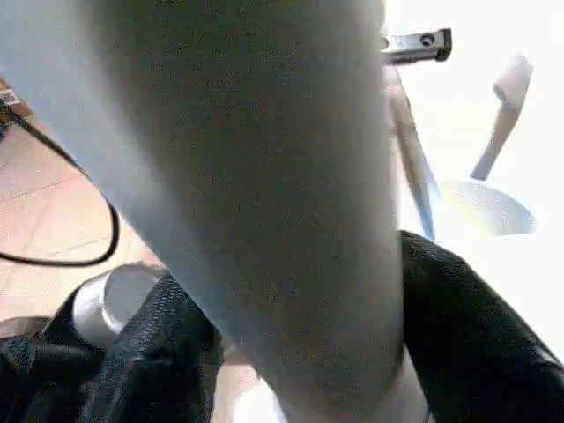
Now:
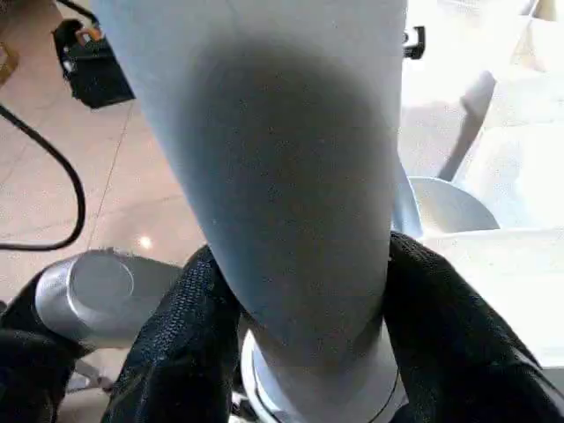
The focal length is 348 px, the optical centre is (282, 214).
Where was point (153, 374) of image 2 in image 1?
on the gripper
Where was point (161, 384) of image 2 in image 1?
on the gripper
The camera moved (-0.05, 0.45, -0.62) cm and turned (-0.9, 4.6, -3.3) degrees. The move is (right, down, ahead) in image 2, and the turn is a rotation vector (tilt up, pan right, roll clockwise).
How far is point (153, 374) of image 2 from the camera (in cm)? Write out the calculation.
Match in image 1: it moves with the camera, so can't triangulate
Depth by eye: about 6.2 cm
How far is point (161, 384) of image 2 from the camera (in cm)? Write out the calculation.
Match in image 1: it moves with the camera, so can't triangulate
Depth by eye: about 6.1 cm
